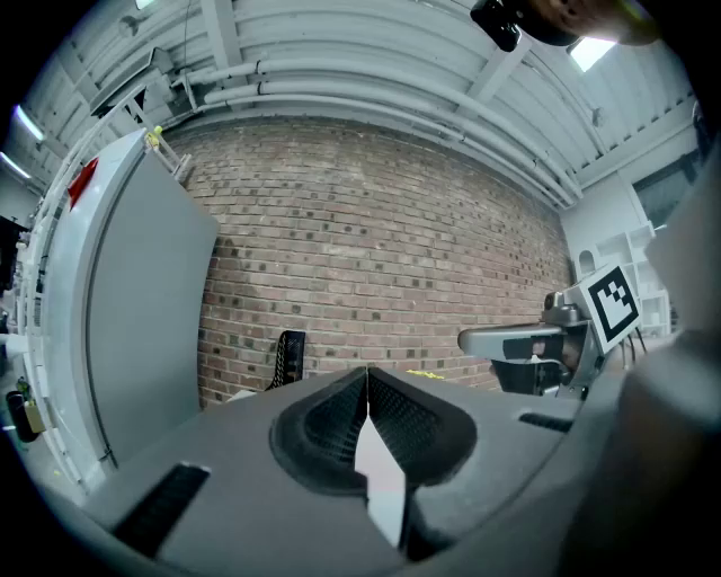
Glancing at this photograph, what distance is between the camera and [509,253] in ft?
3.35

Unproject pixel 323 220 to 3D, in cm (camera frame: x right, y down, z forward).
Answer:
(-19.5, -32.7, 80.3)

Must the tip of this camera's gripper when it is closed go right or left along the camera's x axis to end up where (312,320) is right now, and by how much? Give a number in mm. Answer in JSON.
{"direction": "left", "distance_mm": 230}

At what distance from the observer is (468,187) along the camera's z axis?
1.04 meters

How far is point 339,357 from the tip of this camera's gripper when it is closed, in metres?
0.67

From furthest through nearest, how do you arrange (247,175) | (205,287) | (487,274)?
(487,274) → (247,175) → (205,287)

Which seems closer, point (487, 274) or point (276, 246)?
point (276, 246)

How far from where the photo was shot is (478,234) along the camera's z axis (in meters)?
0.98

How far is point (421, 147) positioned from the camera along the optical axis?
1.04 meters

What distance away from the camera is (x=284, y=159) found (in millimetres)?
822

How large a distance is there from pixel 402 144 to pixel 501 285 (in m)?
1.20

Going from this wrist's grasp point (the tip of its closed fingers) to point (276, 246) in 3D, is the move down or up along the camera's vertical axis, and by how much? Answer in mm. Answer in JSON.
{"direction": "up", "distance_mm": 242}

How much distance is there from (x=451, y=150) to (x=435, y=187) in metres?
0.57

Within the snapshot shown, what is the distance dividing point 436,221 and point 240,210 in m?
1.09

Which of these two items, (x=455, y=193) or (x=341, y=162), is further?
(x=455, y=193)

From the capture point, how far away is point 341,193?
2.774 feet

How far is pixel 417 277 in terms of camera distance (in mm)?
843

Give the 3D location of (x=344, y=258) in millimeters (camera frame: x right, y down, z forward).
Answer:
(-90, -129, 791)

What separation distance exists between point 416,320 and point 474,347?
2.314 ft

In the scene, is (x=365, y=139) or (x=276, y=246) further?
(x=365, y=139)

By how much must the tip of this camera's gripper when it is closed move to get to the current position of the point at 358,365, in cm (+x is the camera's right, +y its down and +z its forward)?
(-2.8, 30.7, 61.6)

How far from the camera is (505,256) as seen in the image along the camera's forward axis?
100.5 centimetres

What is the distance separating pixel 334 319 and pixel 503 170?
201.8 centimetres

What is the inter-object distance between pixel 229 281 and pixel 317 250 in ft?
1.46

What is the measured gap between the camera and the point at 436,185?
981 millimetres

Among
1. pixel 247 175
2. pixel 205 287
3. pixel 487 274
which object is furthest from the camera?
pixel 487 274

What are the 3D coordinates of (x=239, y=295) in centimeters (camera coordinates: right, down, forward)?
(-56.5, 4.5, 67.7)
